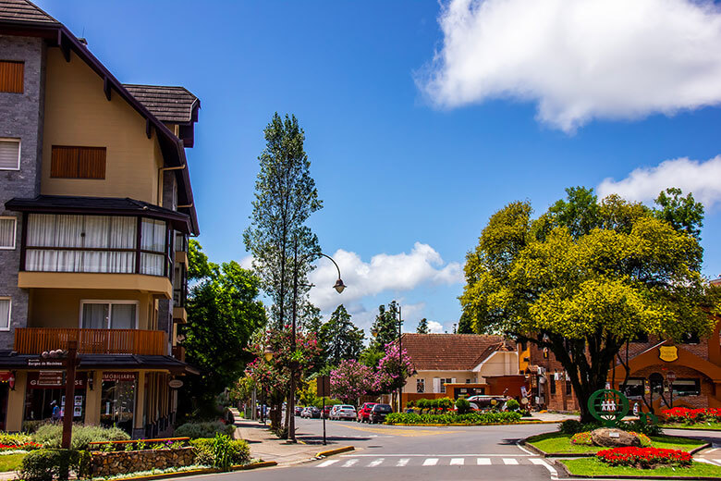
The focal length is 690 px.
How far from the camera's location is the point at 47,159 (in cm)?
2773

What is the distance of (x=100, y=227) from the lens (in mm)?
26641

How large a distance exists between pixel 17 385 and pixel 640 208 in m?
27.0

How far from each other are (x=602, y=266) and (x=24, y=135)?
2389cm

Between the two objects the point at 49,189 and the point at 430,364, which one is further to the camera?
the point at 430,364

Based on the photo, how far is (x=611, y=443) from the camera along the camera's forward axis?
2302cm

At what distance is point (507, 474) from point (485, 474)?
0.61 m

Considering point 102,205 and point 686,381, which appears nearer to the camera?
point 102,205

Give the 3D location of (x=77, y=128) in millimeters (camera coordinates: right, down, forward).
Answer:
(-11477, -4550, 27969)

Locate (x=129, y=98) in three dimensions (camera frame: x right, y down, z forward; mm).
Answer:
(-9170, -5642, 27453)

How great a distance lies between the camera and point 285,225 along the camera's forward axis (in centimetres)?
3784

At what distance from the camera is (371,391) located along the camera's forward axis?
69.3 metres

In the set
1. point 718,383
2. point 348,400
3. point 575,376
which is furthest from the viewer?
point 348,400

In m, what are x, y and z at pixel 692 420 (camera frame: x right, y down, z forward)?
(18.51, 10.02, 38.47)

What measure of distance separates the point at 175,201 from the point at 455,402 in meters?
26.7

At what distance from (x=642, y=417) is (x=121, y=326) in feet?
71.7

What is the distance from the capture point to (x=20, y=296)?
25844 mm

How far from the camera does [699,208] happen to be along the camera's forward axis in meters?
39.5

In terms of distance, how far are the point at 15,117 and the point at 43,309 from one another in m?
7.53

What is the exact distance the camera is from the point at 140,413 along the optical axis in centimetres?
2661

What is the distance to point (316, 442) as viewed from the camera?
104 ft

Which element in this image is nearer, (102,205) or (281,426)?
(102,205)

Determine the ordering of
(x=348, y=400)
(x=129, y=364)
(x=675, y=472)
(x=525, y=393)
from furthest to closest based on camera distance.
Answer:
(x=348, y=400) → (x=525, y=393) → (x=129, y=364) → (x=675, y=472)
